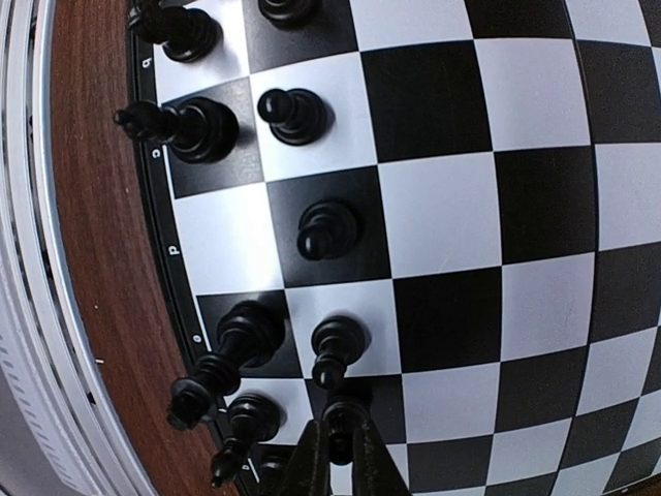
Prompt: please estimate depth for the black pawn at <338, 338>
Response: 95 mm

Prompt: Can I get the width of the black pawn at <338, 338>?
Response: 14 mm

